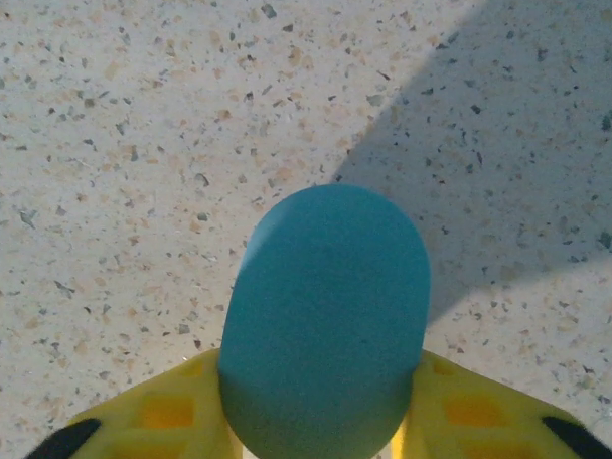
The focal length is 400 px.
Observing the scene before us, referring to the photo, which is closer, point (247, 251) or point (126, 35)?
point (247, 251)

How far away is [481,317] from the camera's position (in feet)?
0.341

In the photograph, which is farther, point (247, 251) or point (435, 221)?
point (435, 221)

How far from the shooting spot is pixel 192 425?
6.2 cm

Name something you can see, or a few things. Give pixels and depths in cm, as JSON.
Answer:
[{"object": "blue case", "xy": [326, 307], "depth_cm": 7.7}]

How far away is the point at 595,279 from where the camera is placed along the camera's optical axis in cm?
10.2

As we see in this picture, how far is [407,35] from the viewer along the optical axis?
0.358 feet

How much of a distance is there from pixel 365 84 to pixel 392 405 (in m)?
0.082

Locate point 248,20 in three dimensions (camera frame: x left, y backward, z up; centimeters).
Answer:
(1.7, -11.3, 6.0)

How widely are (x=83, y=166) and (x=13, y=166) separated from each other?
2.2 cm

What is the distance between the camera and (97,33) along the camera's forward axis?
0.117m

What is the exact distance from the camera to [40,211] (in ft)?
0.379

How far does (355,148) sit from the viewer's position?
0.109 m

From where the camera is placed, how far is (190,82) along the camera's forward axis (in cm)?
11.4

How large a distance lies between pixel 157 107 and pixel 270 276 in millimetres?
67

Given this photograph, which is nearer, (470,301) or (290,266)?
(290,266)

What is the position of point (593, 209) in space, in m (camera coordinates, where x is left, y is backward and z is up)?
(-0.077, -0.103, 0.005)
